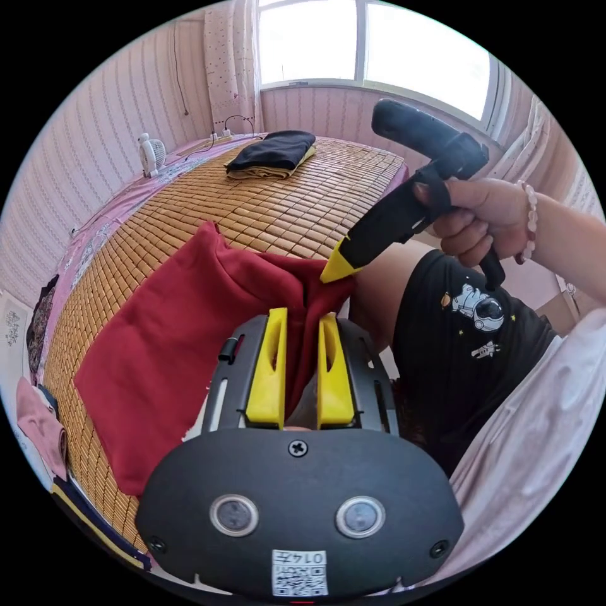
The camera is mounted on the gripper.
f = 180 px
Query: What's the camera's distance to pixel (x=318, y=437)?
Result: about 48 millimetres
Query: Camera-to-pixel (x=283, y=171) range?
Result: about 583 millimetres
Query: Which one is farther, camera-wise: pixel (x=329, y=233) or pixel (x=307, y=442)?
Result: pixel (x=329, y=233)
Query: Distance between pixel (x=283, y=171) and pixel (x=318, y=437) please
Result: about 801 millimetres
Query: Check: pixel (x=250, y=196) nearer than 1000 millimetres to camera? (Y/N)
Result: Y
